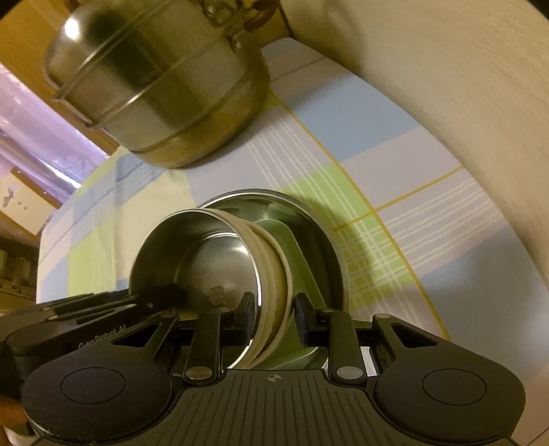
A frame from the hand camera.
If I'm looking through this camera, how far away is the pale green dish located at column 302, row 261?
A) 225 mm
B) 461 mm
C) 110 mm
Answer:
A) 225 mm
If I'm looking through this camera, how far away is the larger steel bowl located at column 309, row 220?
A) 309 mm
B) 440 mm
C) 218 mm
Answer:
C) 218 mm
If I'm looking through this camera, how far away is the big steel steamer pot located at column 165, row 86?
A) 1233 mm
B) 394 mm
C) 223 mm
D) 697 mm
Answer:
C) 223 mm
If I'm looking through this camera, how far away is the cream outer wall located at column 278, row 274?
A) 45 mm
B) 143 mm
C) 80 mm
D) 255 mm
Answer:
B) 143 mm
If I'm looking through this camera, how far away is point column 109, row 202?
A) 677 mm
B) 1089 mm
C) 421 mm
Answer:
C) 421 mm
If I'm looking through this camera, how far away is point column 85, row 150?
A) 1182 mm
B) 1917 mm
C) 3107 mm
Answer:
A) 1182 mm
